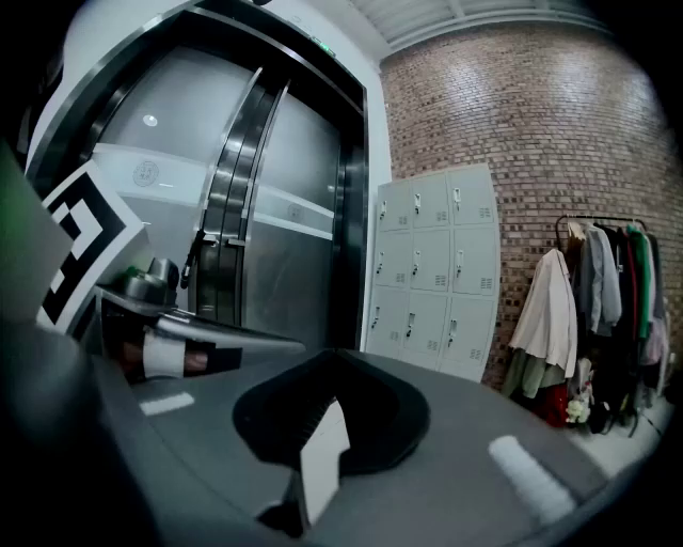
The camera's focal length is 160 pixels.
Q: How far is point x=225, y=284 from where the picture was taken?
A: 0.7 metres
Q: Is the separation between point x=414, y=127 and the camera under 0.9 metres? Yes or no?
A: No
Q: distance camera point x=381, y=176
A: 1.5 metres
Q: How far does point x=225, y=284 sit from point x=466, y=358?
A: 1.5 metres
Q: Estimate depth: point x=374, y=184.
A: 1.3 metres
